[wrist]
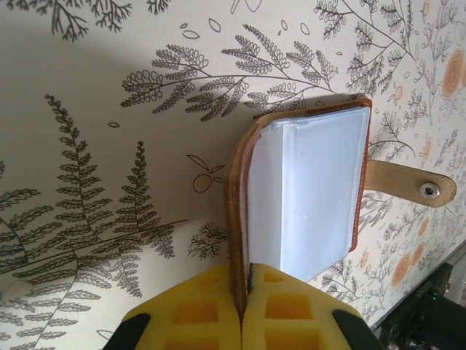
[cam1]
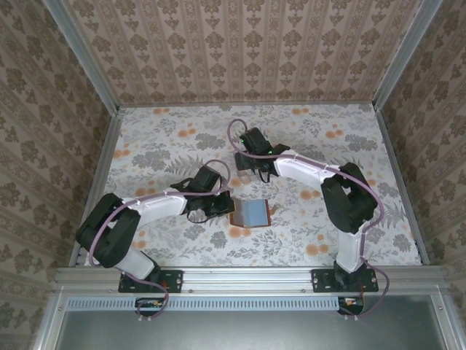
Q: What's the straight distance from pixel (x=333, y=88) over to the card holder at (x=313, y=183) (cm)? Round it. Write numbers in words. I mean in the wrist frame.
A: Five centimetres.
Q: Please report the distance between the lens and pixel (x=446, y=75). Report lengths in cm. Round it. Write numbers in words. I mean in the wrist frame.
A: Twenty-four centimetres.
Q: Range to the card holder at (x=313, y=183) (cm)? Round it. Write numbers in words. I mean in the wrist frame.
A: Fifteen centimetres.
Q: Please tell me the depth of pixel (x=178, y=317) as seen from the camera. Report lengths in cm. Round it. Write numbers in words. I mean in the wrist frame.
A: Seven centimetres.
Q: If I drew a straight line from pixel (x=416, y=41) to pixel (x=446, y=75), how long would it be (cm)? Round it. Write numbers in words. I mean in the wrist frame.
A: Seven centimetres.
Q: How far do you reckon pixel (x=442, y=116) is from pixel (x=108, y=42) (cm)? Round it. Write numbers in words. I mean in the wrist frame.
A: Twenty-nine centimetres.
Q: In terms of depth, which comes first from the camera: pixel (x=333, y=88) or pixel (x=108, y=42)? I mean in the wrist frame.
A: Pixel (x=108, y=42).
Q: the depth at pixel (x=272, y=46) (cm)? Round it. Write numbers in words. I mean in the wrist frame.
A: Twelve centimetres.
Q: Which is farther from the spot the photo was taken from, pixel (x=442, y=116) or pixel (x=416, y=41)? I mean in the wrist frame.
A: Pixel (x=442, y=116).
